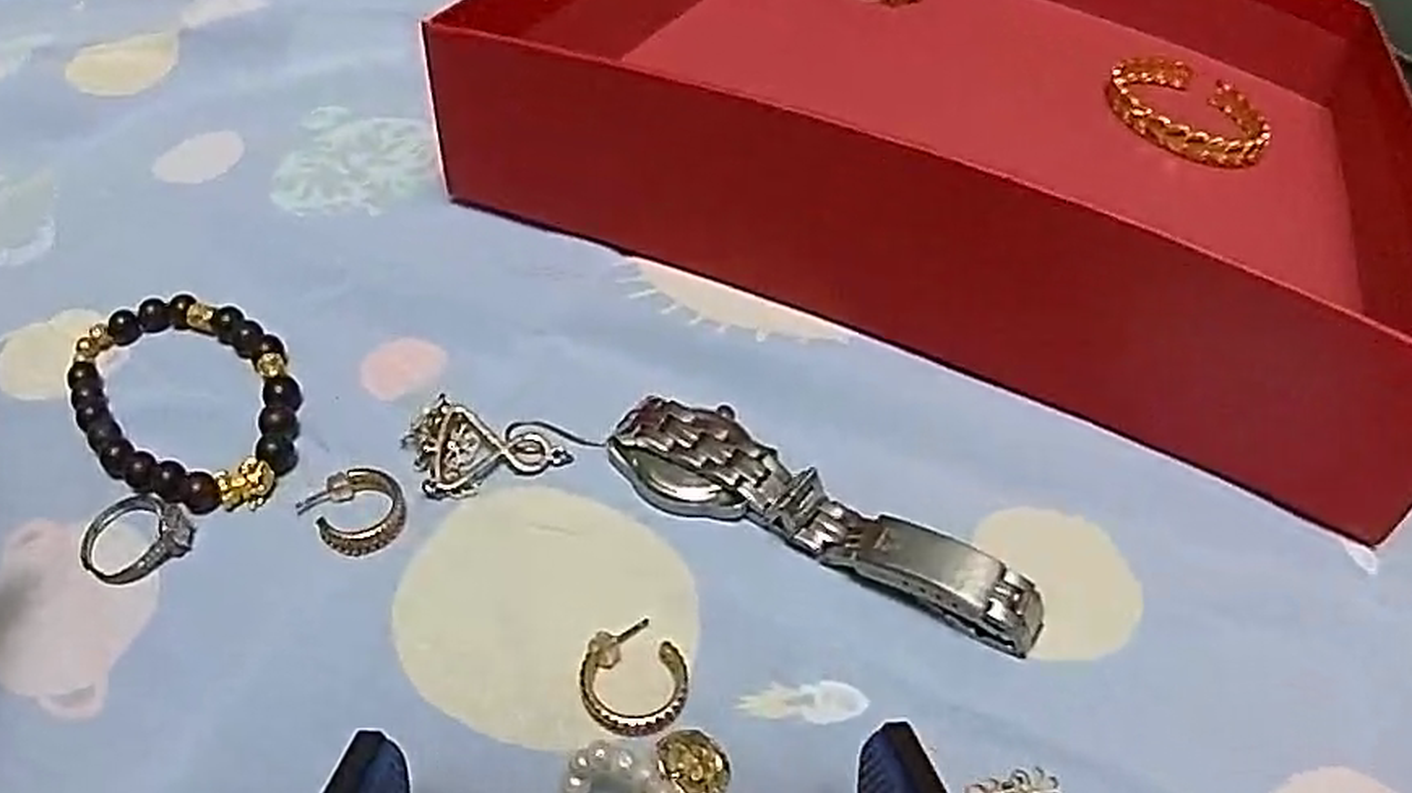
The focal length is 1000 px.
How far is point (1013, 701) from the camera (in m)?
0.15
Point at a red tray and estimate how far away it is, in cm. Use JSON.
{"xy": [886, 276], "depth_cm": 19.5}
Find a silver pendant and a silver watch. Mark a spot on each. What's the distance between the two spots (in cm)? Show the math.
Silver pendant: at (473, 450), depth ~ 19.2 cm
Silver watch: at (822, 514), depth ~ 17.8 cm
Gap across the image ~ 6.6 cm
Depth gap = 19.2 - 17.8 = 1.4 cm
Straight-line distance = sqrt(gap across the image**2 + depth gap**2) = sqrt(6.6**2 + 1.4**2) = 6.7 cm
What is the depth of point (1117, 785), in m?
0.14
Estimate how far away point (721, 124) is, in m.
0.19
